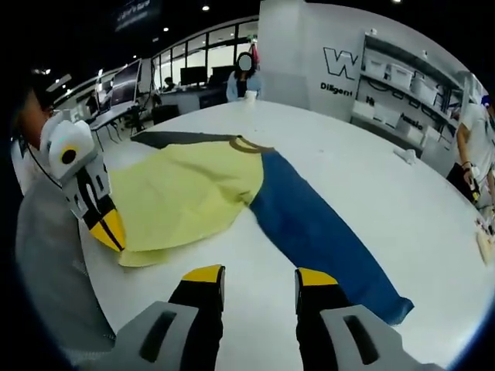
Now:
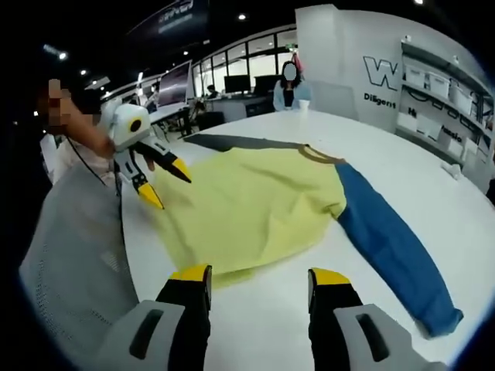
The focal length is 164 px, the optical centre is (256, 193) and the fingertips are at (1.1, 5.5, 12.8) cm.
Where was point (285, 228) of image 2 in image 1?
[194, 216]
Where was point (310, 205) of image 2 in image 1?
[223, 194]
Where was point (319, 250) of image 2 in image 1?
[227, 236]
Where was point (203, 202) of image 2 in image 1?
[135, 198]
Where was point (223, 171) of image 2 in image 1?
[155, 168]
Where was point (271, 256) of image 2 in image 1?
[177, 241]
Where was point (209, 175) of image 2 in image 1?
[144, 173]
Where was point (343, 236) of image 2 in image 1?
[253, 223]
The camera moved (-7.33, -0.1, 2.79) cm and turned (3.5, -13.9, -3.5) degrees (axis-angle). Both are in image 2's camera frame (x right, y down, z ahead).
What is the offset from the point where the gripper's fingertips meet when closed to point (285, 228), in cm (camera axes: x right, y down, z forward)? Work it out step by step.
Same point in image 1: (194, 216)
Lens distortion: too large to triangulate
Depth ~ 21.8 cm
Right of the camera ~ 4.0 cm
Down from the camera ~ 4.8 cm
From the fingertips = (right, down, depth) - fingertips = (4.0, 4.8, 21.8) - (1.1, 5.5, 12.8) = (2.9, -0.7, 9.0) cm
Between the fingers? no
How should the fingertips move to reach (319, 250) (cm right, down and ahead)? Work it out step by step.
Same point in image 1: (227, 236)
Lens distortion: too large to triangulate
Depth ~ 19.2 cm
Right of the camera ~ 8.1 cm
Down from the camera ~ 7.4 cm
From the fingertips = (right, down, depth) - fingertips = (8.1, 7.4, 19.2) - (1.1, 5.5, 12.8) = (7.0, 1.9, 6.4) cm
Between the fingers? no
